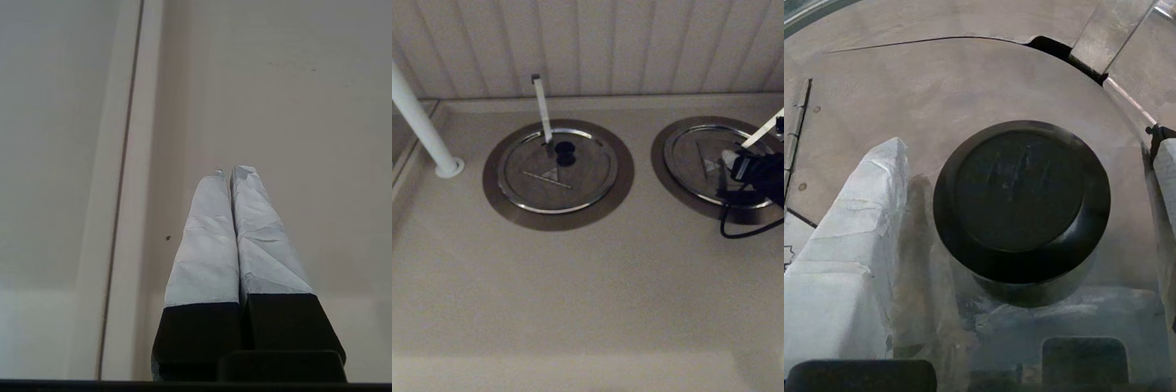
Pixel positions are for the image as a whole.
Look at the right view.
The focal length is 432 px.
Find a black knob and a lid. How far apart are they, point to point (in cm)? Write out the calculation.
Black knob: pixel (1022, 194), depth: about 10.5 cm
Lid: pixel (994, 79), depth: about 15.6 cm
Offset in the image plane: about 3.9 cm
Depth offset = 15.6 - 10.5 = 5.1 cm
Total distance = sqrt(offset in the image plane^2 + depth offset^2) = sqrt(3.9^2 + 5.1^2) = 6.4 cm
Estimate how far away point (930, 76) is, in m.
0.16
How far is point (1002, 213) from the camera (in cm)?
10.4
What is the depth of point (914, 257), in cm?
12.3
